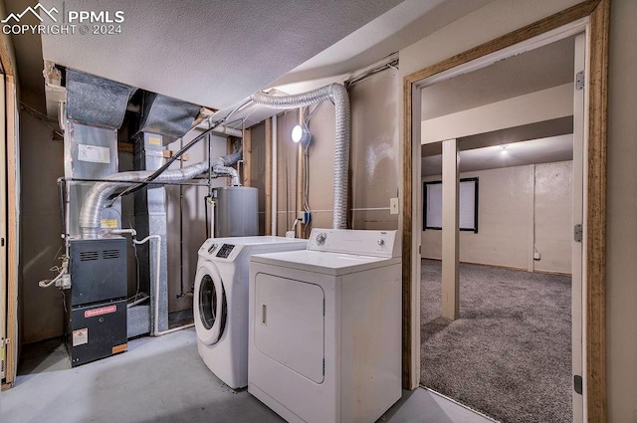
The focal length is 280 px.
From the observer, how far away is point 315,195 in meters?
2.76

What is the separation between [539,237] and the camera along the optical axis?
5.75 metres

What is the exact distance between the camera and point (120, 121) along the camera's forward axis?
8.48 feet

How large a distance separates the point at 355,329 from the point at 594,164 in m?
1.33

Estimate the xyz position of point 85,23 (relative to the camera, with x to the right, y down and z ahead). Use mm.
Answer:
(-1163, -937, 1415)

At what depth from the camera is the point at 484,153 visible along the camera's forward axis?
16.5ft

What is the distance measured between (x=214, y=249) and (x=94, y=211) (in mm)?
1119

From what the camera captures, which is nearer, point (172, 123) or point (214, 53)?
point (214, 53)

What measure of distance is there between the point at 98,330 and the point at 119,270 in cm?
49

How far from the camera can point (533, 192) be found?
5844 mm

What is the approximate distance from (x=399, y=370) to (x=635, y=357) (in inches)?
43.7

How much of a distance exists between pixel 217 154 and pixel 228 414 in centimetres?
310

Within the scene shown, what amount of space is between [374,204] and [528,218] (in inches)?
211

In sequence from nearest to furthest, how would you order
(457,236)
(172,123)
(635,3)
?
(635,3) < (172,123) < (457,236)

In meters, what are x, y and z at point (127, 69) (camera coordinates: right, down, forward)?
(-1.23, -0.92, 1.83)

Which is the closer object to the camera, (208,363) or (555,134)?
(208,363)

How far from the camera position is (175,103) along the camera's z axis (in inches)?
96.8

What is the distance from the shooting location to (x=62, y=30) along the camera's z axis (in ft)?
4.77

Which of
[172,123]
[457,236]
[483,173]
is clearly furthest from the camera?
[483,173]

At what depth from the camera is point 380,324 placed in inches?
65.2

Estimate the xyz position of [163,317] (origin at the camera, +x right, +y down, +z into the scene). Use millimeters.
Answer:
(-1552, 1058, 2848)

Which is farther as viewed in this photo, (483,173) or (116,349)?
(483,173)

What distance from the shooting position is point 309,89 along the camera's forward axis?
276cm
